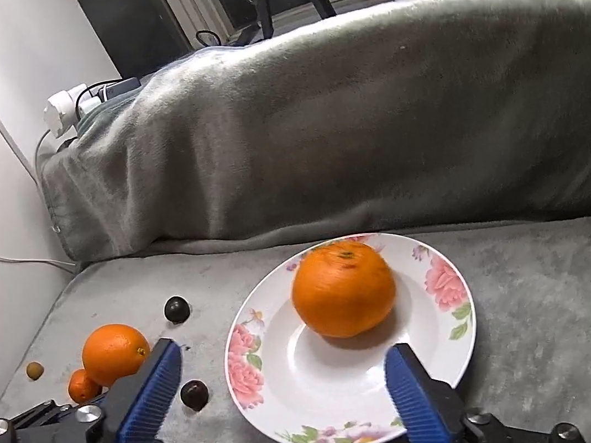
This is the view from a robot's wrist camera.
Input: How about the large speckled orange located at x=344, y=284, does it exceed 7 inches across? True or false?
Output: false
